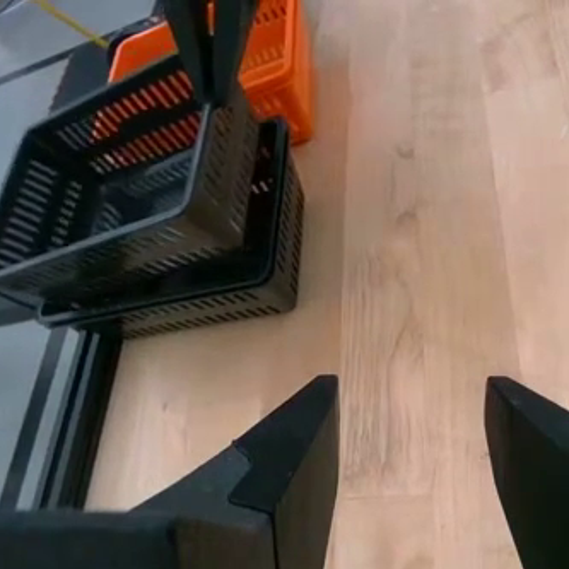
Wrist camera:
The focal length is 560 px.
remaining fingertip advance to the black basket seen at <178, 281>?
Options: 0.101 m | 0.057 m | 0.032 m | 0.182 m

0.182 m

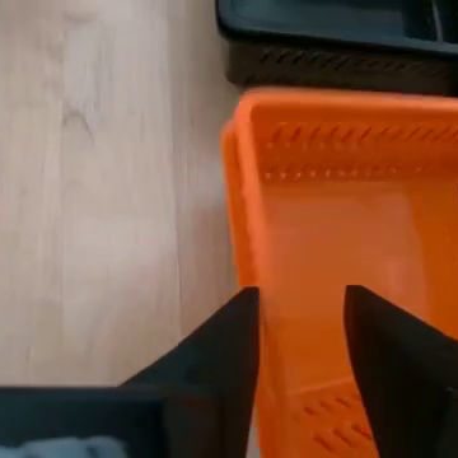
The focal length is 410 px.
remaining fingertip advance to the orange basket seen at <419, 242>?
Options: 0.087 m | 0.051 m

0.087 m

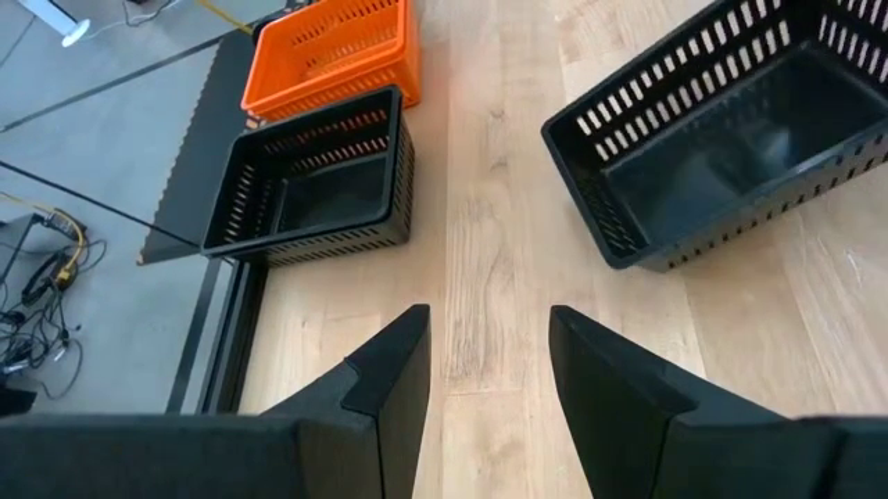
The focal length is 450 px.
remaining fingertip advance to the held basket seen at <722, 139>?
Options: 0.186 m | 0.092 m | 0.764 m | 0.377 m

0.186 m

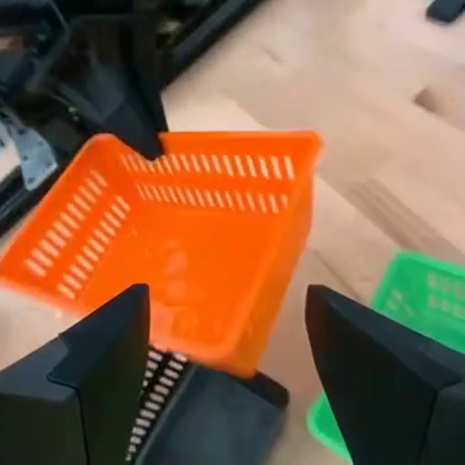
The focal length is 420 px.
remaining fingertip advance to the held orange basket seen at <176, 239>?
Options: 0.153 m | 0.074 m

0.153 m

